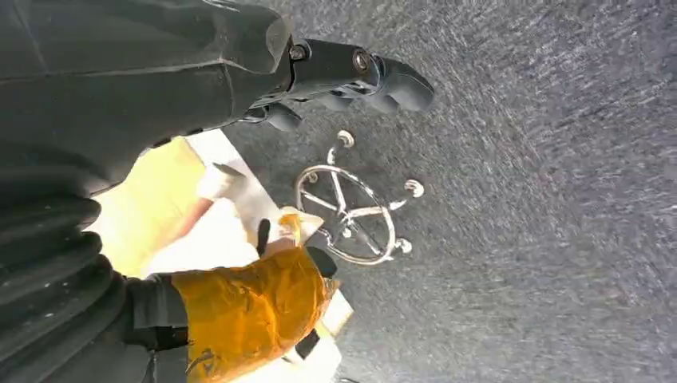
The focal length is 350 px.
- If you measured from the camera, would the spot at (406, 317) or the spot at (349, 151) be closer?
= spot at (349, 151)
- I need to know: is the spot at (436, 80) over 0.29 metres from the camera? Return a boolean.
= true
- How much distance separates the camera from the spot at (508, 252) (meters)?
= 0.78
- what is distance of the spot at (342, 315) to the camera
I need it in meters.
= 1.31
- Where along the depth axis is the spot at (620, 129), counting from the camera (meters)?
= 0.54
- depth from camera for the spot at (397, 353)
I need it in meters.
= 1.25
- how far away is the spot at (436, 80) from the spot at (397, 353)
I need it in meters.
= 0.98
